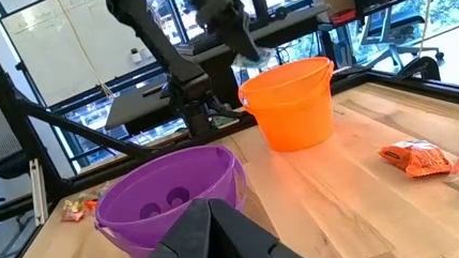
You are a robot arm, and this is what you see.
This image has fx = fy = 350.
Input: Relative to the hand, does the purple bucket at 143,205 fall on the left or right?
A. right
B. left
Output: B
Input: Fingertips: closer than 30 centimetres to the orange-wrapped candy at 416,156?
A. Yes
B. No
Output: B
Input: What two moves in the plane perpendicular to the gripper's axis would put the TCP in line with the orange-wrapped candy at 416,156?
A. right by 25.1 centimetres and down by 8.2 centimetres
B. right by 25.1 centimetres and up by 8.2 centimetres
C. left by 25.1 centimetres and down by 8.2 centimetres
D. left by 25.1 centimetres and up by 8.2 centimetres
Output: A
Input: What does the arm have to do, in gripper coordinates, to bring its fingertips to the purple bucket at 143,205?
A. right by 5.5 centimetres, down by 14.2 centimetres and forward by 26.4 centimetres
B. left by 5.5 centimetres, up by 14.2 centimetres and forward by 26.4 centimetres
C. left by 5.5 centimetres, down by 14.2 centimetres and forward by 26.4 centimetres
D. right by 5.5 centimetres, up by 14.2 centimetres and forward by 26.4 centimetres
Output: C
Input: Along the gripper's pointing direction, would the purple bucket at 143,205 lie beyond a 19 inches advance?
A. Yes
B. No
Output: B
